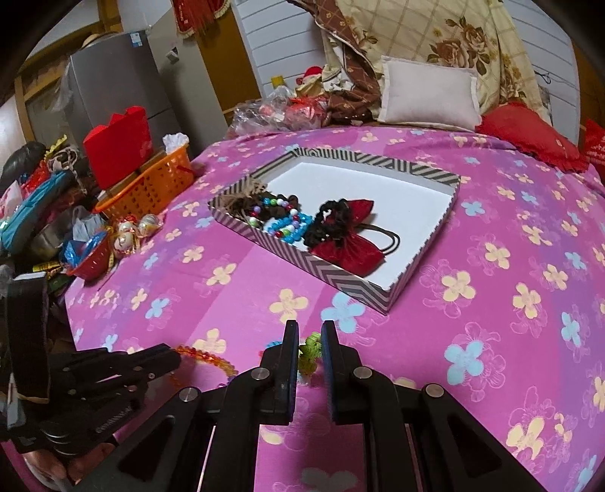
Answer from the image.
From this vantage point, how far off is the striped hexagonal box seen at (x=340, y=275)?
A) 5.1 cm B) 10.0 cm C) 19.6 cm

C

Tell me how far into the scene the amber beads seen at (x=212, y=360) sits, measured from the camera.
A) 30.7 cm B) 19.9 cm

B

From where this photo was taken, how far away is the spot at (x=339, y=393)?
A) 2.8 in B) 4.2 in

A

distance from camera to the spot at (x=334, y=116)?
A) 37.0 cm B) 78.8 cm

B

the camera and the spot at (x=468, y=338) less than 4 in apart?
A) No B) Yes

A

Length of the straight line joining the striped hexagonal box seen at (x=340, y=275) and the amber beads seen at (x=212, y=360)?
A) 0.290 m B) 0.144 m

B

